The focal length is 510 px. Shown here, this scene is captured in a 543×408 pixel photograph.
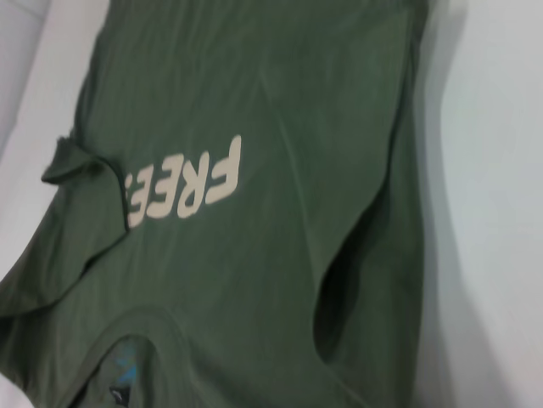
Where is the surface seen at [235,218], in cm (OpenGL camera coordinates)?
(-2.7, -0.8, -34.3)

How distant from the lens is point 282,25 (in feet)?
1.216

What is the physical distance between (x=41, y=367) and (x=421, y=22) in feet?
1.470

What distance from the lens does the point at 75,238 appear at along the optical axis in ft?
1.725

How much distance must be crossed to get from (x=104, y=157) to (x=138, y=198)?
0.110m

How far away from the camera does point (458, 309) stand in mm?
232

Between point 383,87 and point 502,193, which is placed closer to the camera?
point 502,193

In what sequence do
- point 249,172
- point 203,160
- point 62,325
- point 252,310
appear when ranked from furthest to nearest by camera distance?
point 62,325 > point 203,160 > point 249,172 > point 252,310

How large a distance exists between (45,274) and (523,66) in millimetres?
491

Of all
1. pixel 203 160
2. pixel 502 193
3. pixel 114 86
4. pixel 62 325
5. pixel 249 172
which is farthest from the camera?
pixel 114 86

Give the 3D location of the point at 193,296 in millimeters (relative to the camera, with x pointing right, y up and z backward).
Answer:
(-57, -62, -352)

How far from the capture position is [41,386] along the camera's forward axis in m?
0.481

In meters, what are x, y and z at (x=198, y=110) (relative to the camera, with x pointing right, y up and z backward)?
(-0.065, 0.079, -0.427)

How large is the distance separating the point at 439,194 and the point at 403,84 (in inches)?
2.44

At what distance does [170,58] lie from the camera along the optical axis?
0.499m

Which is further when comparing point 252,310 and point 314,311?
point 252,310

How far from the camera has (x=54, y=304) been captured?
0.515 meters

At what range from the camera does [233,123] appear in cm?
38.0

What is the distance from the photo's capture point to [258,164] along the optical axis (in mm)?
343

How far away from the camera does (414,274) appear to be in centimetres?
24.4

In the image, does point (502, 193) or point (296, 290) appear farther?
point (296, 290)

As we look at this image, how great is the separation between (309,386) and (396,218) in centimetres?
9.4

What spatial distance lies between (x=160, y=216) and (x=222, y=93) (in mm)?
110
